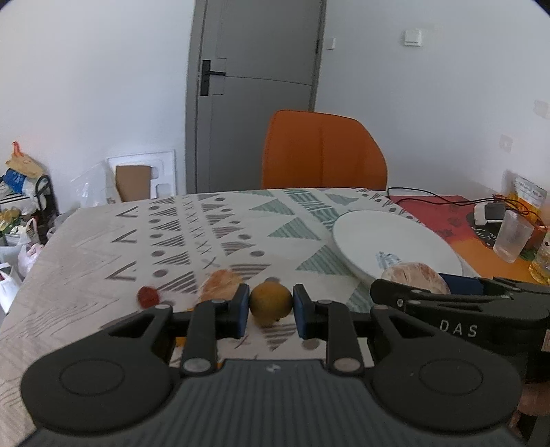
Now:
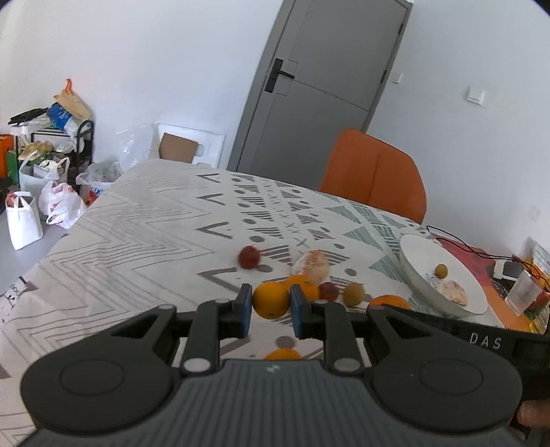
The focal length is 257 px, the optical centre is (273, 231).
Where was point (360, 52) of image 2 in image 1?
[286, 29]
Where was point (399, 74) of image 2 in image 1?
[332, 39]
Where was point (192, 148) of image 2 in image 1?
[147, 173]
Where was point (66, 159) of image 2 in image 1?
[32, 220]
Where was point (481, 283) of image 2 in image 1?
[459, 239]
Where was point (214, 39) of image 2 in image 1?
[138, 61]
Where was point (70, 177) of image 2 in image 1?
[42, 235]
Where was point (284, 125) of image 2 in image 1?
[229, 124]
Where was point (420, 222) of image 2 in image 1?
[383, 186]
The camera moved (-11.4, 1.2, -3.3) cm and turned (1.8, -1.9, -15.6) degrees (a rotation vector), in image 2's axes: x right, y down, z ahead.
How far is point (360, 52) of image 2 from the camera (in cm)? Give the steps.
In image 1: (286, 29)
Lens distortion: too large to triangulate
Depth ~ 136.6 cm
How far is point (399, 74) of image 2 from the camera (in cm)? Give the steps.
In image 1: (332, 39)
Lens distortion: too large to triangulate
Depth ~ 136.5 cm
